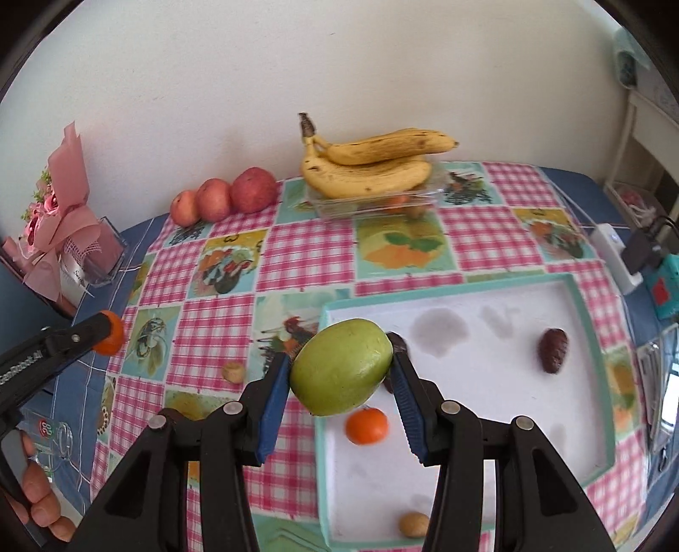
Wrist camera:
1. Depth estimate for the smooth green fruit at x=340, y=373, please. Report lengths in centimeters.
10.3
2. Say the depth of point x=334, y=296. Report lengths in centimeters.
28.9
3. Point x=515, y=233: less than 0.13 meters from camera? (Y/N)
N.
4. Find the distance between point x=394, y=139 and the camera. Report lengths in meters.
0.288
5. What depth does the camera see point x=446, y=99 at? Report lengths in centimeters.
31.1
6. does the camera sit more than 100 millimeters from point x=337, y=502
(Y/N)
Y.
